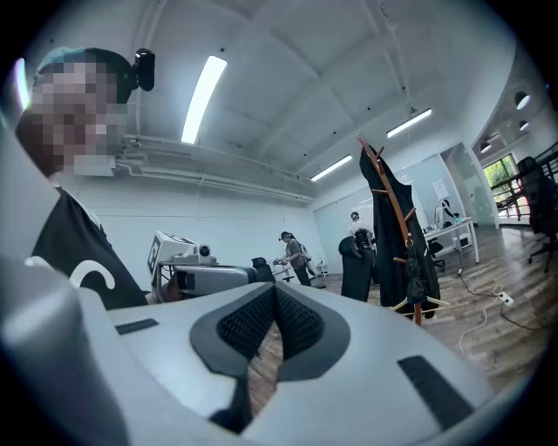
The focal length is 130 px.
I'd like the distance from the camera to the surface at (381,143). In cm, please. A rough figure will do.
About 301 cm.
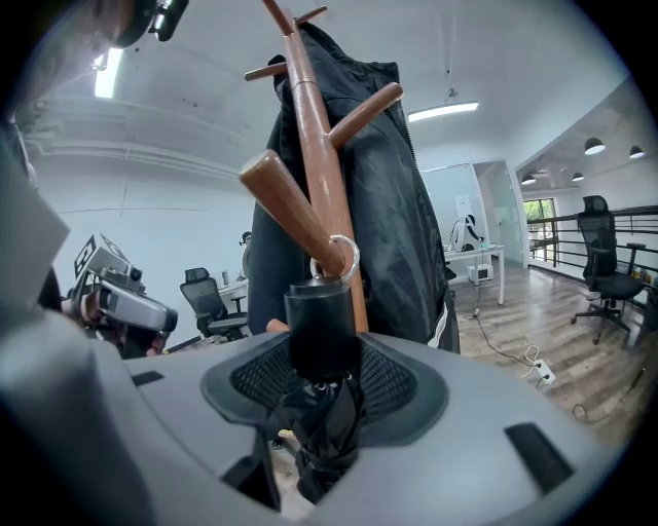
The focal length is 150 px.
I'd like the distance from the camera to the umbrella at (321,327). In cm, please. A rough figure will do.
About 8 cm.
